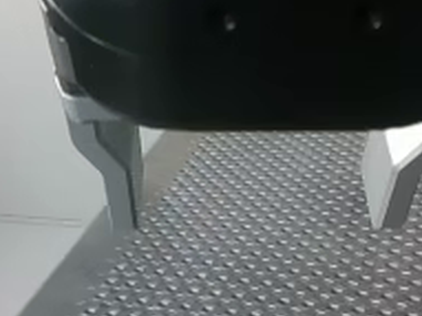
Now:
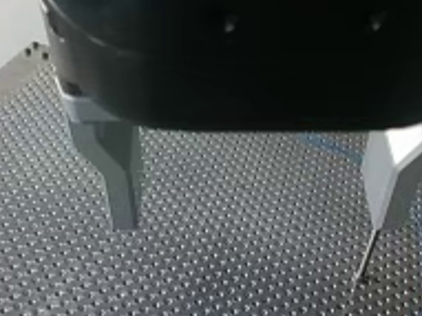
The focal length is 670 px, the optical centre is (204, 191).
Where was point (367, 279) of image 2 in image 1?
out of view
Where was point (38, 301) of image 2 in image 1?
out of view
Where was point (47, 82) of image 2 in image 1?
hidden
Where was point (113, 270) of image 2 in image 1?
out of view
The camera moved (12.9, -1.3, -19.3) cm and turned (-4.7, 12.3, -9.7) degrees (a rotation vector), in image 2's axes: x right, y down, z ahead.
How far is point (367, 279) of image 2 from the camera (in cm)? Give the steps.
Same point in image 1: out of view, so can't triangulate
Depth ≈ 78.3 cm
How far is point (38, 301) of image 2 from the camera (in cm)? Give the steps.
Same point in image 1: out of view, so can't triangulate
Depth ≈ 68.7 cm
